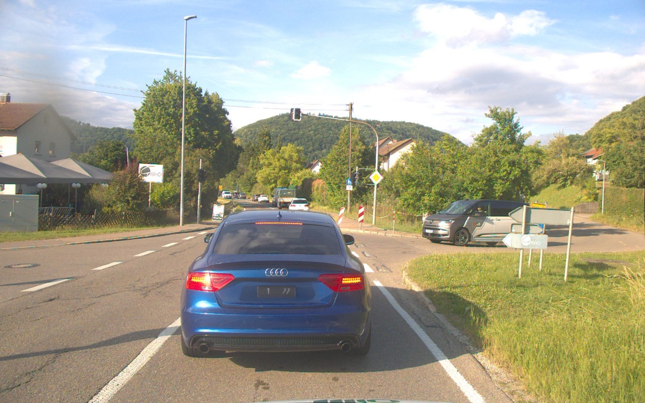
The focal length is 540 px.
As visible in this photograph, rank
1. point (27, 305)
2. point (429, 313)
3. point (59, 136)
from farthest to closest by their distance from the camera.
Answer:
point (59, 136) > point (27, 305) > point (429, 313)

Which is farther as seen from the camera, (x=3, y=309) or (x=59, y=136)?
(x=59, y=136)

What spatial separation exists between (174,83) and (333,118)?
169ft

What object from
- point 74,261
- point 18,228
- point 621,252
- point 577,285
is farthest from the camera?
point 18,228

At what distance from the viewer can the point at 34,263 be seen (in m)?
13.8

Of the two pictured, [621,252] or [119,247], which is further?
[621,252]

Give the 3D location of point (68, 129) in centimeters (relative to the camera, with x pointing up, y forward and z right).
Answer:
(655, 5431, -2598)

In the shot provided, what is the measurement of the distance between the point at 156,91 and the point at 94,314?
223 feet

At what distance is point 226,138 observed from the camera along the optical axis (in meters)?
71.0

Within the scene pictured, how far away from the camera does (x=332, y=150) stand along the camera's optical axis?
5721 cm

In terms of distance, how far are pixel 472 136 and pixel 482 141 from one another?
2.13 feet

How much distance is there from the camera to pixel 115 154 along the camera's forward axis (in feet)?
157

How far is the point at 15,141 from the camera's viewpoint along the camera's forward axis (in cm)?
4761

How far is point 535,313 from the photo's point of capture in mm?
7491

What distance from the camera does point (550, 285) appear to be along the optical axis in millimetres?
10751

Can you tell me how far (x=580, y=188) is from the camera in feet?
201

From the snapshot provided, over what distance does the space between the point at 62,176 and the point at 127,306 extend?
87.3 feet

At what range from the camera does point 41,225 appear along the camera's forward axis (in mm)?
23836

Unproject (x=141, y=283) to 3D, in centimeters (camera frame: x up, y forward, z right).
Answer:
(-150, 998, -342)

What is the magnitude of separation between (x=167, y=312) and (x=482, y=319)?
4.14 meters

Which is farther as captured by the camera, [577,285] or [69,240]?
[69,240]

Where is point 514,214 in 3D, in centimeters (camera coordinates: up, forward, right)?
(-33, 1178, 406)

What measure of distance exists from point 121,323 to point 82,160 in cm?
3825
